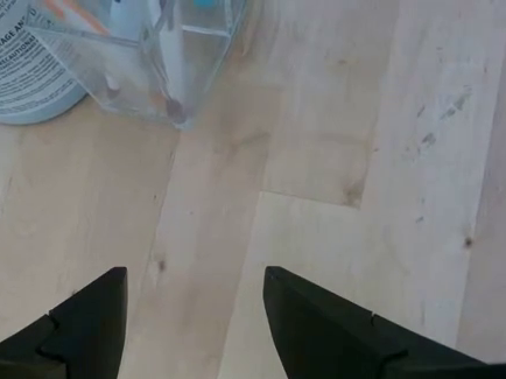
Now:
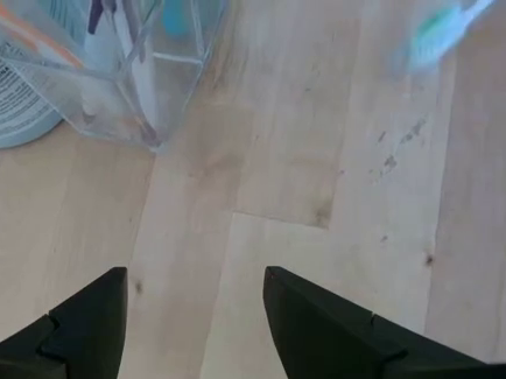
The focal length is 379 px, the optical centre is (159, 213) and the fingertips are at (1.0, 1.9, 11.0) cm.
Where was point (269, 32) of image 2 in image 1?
[302, 1]
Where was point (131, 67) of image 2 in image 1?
[158, 36]
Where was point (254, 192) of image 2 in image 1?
[282, 171]
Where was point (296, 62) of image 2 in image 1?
[330, 33]
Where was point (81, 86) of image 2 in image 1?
[106, 58]
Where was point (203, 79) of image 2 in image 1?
[231, 53]
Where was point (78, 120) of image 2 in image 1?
[102, 95]
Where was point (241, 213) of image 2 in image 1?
[269, 192]
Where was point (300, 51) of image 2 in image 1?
[334, 21]
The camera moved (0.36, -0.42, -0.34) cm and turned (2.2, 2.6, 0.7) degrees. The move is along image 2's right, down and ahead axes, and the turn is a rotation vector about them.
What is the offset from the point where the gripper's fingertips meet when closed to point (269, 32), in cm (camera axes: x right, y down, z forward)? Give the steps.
Match in image 1: (302, 1)
Lens distortion: small
Without the rotation = (302, 1) rotated by (-2.2, -2.6, -0.7) degrees = (278, 21)
Shift in y = 21 - 32 = -11 px
Pixels from centre = 21 - 213 = -192 px
Depth = (focal length * move down - pixels from centre * move ahead) / shift = (379 * (-0.42) - (-192) * (-0.34)) / (-11) = (-159.18 - 65.28) / (-11) = -224.46 / (-11) = 20.4 cm
Right of the camera ≈ 6.0 cm
Down from the camera ≈ -9.9 cm
Offset = (right, down, depth) - fingertips = (6.0, -9.9, 20.4) - (1.0, 1.9, 11.0) = (5.0, -11.8, 9.4) cm
Between the fingers? no
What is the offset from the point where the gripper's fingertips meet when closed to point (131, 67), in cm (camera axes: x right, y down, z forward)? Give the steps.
Match in image 1: (158, 36)
Lens distortion: small
Without the rotation = (158, 36) rotated by (-2.2, -2.6, -0.7) degrees = (139, 53)
Shift in y = 53 - 67 = -14 px
Pixels from centre = 53 - 213 = -160 px
Depth = (focal length * move down - pixels from centre * move ahead) / shift = (379 * (-0.42) - (-160) * (-0.34)) / (-14) = (-159.18 - 54.4) / (-14) = -213.58 / (-14) = 15.3 cm
Right of the camera = (x - centre x) * depth / focal length = (131 - 159) * 15.3 / 379 = -1.1 cm
Down from the camera = (y - centre y) * depth / focal length = (67 - 213) * 15.3 / 379 = -5.9 cm
Offset = (right, down, depth) - fingertips = (-1.1, -5.9, 15.3) - (1.0, 1.9, 11.0) = (-2.1, -7.8, 4.3) cm
Between the fingers? no
